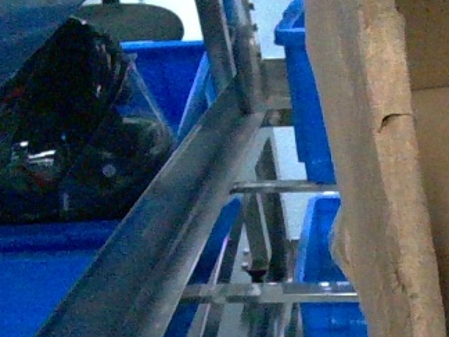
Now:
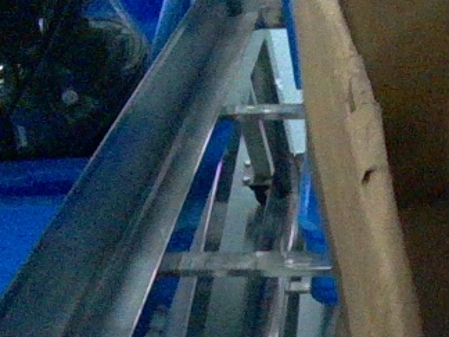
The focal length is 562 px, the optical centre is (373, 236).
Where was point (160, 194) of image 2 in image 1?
[183, 241]
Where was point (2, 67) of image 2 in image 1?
[54, 149]
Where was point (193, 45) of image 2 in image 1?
[208, 138]
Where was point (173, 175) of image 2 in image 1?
[194, 227]
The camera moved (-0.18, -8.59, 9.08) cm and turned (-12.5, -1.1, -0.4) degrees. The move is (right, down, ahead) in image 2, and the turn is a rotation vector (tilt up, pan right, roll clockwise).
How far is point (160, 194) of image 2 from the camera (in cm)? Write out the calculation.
In image 1: (183, 241)
Lens distortion: small
Without the rotation = (183, 241) rotated by (12.5, 1.1, 0.4) degrees = (191, 116)
Disparity in y = 116 − 194 = -78 px
Pixels from centre = 116 − 236 = -120 px
Depth = (focal length × move down − pixels from centre × move ahead) ÷ disparity = (562 × (-8.59) − (-120) × 9.08) ÷ (-78) = (-4827.58 − (-1089.6)) ÷ (-78) = -3737.98 ÷ (-78) = 47.9 cm
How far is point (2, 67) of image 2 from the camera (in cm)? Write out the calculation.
In image 1: (54, 149)
Lens distortion: small
Without the rotation = (54, 149) rotated by (12.5, 1.1, 0.4) degrees = (50, 16)
Disparity in y = 16 − 67 = -51 px
Pixels from centre = 16 − 236 = -220 px
Depth = (focal length × move down − pixels from centre × move ahead) ÷ disparity = (562 × (-8.59) − (-220) × 9.08) ÷ (-51) = (-4827.58 − (-1997.6)) ÷ (-51) = -2829.98 ÷ (-51) = 55.5 cm
